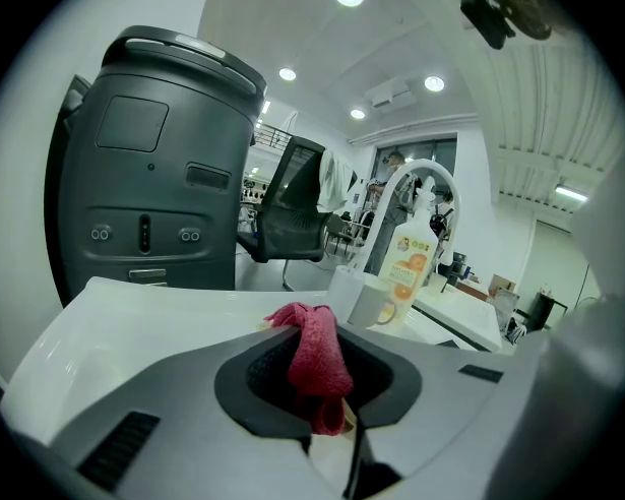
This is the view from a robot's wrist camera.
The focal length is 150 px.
Q: point [305, 115] vs the cloth at [319, 354], which is further away
A: Point [305, 115]
Q: Is it point [426, 349] or point [393, 315] that's closer to the camera?
A: Point [426, 349]
Q: Check which of point [303, 288] and point [270, 134] is farther from the camera.
A: Point [270, 134]
Q: Nearer to camera: point [370, 159], or point [335, 221]?
A: Point [335, 221]
Q: Straight-line distance, point [393, 315] to the cloth at [319, 354]?
A: 0.31 meters
